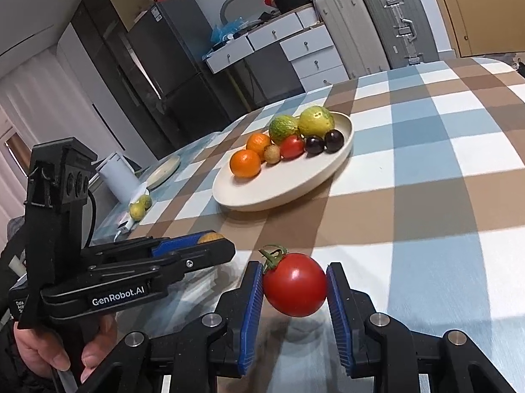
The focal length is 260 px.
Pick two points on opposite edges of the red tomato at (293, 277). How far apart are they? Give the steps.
Physical span ≈ 3.2 cm
Endpoints: (291, 252), (298, 317)
Span in pixels = √((298 - 291)² + (317 - 252)²) = 65 px
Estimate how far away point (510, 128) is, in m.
0.195
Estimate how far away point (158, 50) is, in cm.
166.6
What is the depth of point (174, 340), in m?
0.071
